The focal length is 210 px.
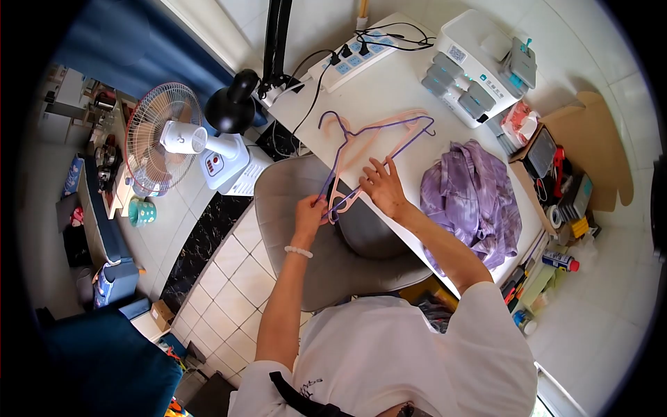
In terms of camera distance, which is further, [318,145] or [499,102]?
[318,145]

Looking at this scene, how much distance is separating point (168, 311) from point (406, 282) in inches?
86.13

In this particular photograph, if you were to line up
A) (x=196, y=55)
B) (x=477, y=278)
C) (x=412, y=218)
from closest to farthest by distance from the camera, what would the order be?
(x=477, y=278) < (x=412, y=218) < (x=196, y=55)

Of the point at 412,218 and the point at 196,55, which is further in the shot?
the point at 196,55

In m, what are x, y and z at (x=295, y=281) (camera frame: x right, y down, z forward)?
(-0.089, 0.134, 0.374)

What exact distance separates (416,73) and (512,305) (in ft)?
2.62

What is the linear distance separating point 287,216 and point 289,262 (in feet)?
0.51

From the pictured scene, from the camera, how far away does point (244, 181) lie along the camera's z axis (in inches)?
40.09

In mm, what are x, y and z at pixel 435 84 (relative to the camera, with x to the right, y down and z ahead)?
(223, -304, 419)

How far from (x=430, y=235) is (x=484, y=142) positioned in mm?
360

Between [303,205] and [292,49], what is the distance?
521 millimetres

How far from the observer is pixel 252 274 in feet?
4.38

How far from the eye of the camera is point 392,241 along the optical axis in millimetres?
861

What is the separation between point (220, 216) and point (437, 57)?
1509 millimetres

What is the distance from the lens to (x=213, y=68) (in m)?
0.60

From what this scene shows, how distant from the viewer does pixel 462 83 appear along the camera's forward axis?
1.243 ft

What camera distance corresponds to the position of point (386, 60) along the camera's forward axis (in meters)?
0.50

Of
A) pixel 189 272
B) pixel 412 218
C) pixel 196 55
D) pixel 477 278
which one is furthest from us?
pixel 189 272

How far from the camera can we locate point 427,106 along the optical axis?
0.50 meters

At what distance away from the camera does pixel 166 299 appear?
1.40 meters

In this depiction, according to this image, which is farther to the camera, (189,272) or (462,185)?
(189,272)

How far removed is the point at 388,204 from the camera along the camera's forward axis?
444mm

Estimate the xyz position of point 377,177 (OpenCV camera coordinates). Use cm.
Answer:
(7.4, -7.0, 46.0)
